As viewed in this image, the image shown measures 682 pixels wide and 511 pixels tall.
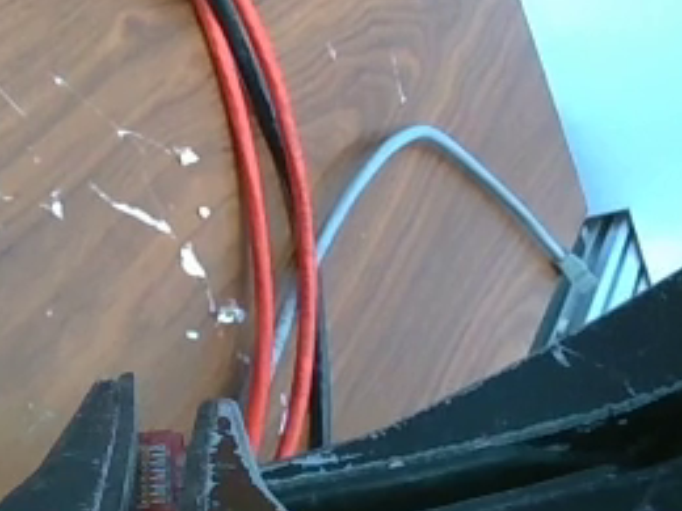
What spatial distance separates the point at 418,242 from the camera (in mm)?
475

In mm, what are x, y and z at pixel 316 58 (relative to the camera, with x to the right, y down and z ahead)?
(-11, -80, 418)

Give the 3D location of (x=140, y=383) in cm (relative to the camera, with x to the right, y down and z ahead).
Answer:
(-5.8, 3.7, 29.2)

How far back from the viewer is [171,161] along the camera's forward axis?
0.323 metres

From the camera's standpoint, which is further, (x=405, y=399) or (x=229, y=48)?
(x=405, y=399)

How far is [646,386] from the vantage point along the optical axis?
0.156 metres

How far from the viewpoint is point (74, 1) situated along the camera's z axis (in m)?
0.294

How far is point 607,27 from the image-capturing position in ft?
2.377

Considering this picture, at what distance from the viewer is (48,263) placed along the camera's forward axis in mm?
268

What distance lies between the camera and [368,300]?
1.389 ft

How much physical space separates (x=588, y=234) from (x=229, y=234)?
1.432 ft

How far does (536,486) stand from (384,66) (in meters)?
0.338

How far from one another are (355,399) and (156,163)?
13.5 centimetres

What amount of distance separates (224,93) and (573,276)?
36.3 cm

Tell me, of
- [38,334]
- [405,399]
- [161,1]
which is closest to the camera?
[38,334]

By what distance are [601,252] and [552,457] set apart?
23.39 inches

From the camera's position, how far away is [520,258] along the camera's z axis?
0.590 metres

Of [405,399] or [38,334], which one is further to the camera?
[405,399]

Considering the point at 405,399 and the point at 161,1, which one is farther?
the point at 405,399

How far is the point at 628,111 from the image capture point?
2.452 feet

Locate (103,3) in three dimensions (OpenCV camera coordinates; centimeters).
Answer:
(-7.3, -7.7, 30.6)

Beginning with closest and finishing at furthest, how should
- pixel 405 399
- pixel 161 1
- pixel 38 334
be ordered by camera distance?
pixel 38 334
pixel 161 1
pixel 405 399

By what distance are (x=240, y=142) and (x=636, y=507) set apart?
0.753 ft
